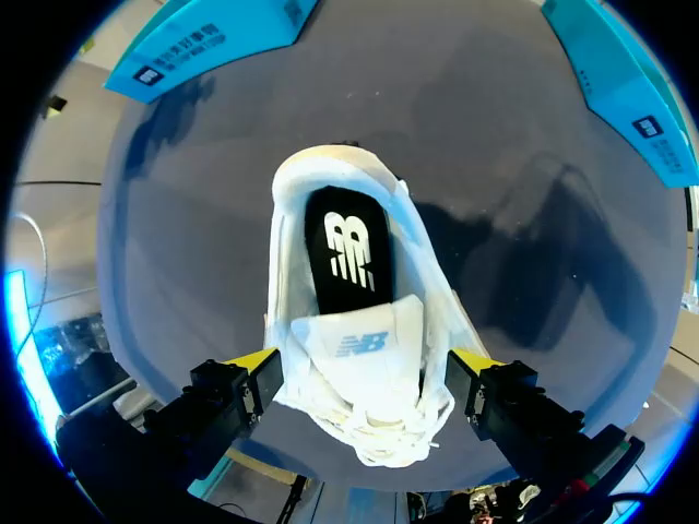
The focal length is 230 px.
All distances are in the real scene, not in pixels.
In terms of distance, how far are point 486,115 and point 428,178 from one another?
0.331 ft

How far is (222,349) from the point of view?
0.238 m

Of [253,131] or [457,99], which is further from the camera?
[253,131]

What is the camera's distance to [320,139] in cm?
19.1

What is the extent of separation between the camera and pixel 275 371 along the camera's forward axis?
9.7 cm

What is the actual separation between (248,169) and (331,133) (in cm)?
9.4

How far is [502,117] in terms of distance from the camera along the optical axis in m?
0.166

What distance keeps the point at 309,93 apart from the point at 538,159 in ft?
0.818

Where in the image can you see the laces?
(382, 430)

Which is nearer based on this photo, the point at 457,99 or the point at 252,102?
the point at 457,99

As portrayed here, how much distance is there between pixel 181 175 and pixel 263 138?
137mm

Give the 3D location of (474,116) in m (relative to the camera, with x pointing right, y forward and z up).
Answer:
(0.108, 0.171, 0.150)

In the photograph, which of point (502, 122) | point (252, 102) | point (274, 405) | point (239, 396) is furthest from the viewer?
point (274, 405)

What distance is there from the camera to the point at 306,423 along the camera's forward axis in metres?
0.239

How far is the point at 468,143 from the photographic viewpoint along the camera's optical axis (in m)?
0.177

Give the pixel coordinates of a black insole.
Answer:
(351, 251)

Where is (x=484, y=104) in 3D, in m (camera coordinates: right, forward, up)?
(0.122, 0.167, 0.168)

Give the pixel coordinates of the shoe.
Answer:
(295, 272)

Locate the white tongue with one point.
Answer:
[355,347]

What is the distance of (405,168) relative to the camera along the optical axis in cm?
18.7

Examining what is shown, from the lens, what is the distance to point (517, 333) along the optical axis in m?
0.196
